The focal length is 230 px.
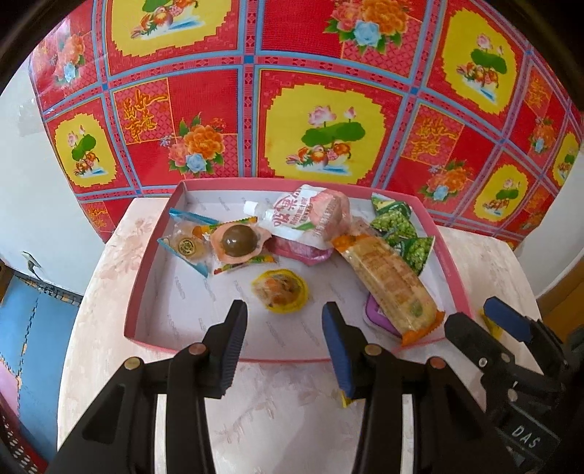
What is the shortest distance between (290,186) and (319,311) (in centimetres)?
13.6

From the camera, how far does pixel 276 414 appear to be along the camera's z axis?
12.5cm

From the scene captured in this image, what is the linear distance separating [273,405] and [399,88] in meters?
0.28

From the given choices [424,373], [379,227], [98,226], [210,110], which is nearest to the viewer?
[424,373]

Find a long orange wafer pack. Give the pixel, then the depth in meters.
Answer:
(391,277), 0.155 meters

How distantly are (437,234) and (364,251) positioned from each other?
11.7 centimetres

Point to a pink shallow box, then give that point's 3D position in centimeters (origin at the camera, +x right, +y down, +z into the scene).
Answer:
(146, 292), at (-11.1, 3.6, 15.4)

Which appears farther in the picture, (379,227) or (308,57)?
(379,227)

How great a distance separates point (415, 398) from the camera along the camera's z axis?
60 mm

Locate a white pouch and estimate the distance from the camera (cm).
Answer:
(303, 215), 20.0 cm

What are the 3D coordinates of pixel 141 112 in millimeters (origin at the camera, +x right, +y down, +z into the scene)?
(-141, -134, 160)

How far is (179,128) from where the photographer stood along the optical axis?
184 millimetres

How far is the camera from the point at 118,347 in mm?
135

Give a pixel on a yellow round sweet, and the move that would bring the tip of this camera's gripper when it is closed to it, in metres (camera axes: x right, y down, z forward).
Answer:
(280, 290), offset (-0.002, -0.004, 0.028)

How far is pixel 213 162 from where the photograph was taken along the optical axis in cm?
22.0

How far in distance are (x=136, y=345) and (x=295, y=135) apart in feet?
0.78

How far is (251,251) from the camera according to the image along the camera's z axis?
17.6cm

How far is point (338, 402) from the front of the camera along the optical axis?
0.13m

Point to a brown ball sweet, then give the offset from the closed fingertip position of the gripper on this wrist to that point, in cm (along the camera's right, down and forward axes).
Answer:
[237,240], offset (-3.5, -4.0, 4.0)

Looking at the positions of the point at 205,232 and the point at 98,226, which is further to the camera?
the point at 98,226

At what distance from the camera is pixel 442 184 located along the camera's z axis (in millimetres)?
225

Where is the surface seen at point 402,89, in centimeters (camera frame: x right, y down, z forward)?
(10.9, -14.5, 14.6)

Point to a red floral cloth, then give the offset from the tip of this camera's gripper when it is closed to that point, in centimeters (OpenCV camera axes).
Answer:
(292,90), offset (0.8, -17.1, 3.0)
